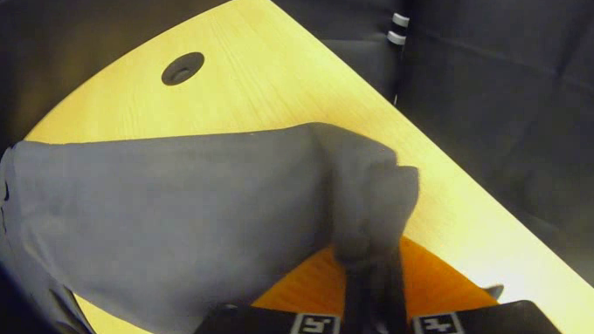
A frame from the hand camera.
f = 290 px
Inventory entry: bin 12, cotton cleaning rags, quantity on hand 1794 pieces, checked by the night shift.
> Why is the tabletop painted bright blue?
The tabletop isn't blue; it has a light, yellowish wood look.
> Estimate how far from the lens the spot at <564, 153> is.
about 29.0 cm
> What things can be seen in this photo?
A grey piece of fabric, a wood-look tabletop with a round dark hole, orange gripper fingers with black-and-white markers, and dark material around the table.
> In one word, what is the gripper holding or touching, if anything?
Fabric
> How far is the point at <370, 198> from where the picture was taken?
about 15.9 cm
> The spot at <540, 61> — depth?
about 23.9 cm
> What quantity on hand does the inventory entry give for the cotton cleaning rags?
1794 pieces
